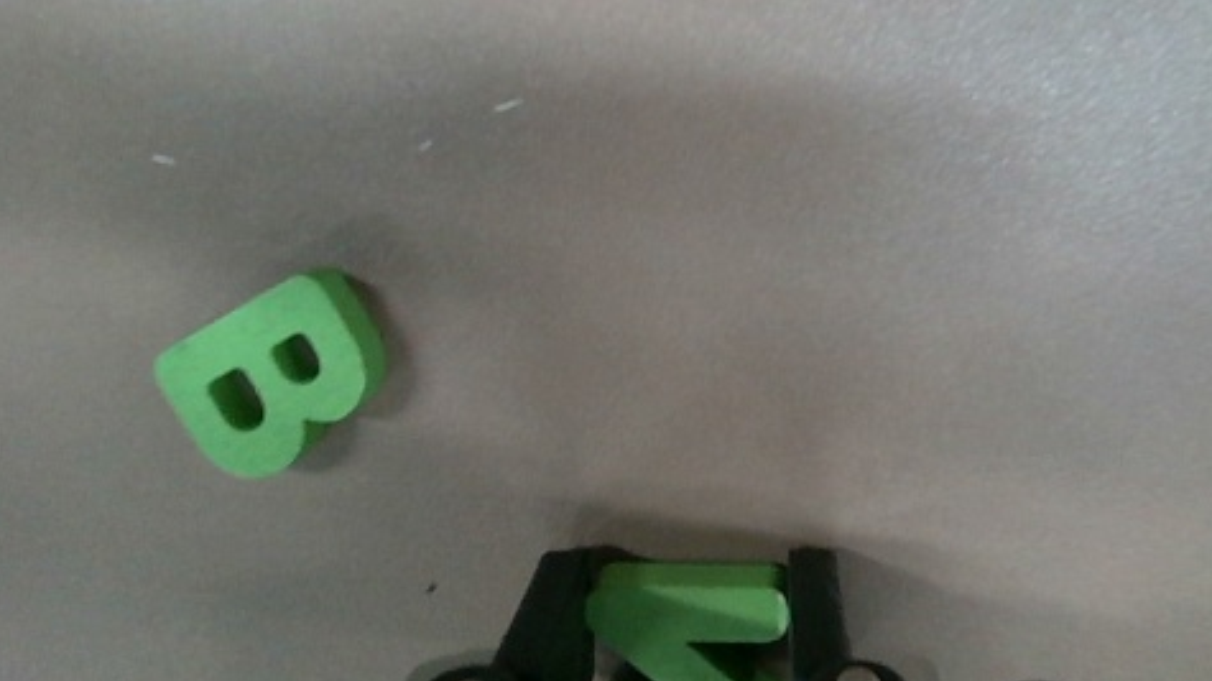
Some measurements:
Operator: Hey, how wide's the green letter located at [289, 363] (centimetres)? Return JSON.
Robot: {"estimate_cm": 2.3}
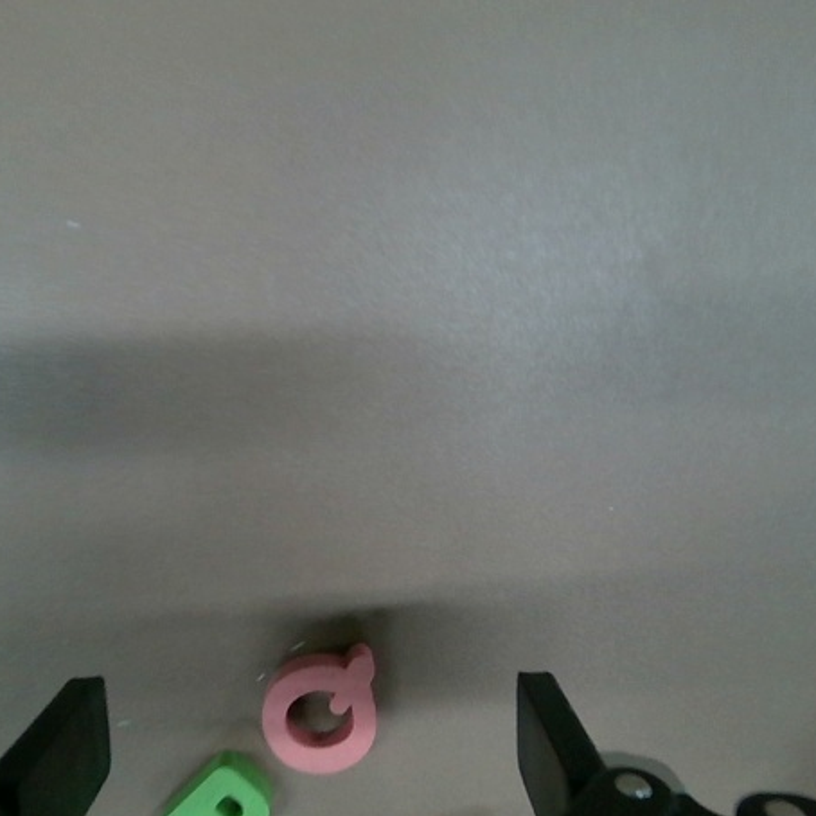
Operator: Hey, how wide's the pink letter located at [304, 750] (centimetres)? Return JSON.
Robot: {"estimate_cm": 3.1}
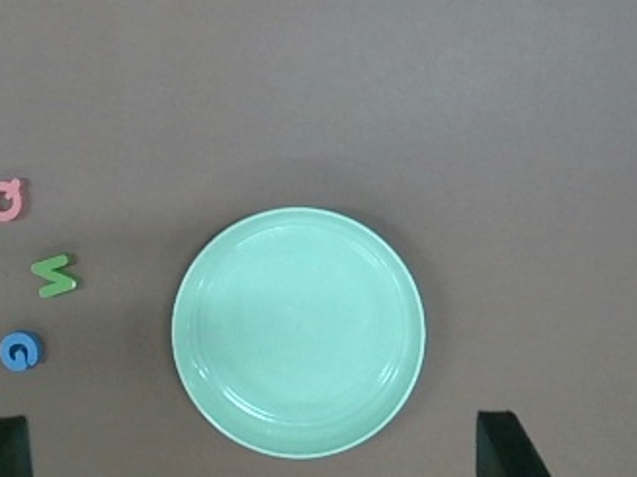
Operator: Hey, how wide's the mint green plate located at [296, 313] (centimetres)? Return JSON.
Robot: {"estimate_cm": 20.0}
